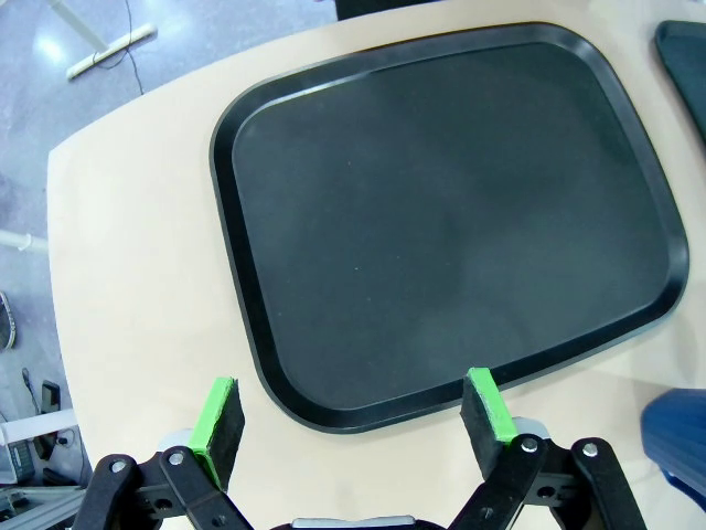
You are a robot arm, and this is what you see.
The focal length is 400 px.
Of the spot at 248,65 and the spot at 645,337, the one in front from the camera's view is the spot at 645,337.
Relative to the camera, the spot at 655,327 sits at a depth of 9.8in.
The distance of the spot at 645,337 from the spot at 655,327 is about 0.5in.
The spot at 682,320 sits 9.7in from the camera.
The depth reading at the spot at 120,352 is 11.3in.
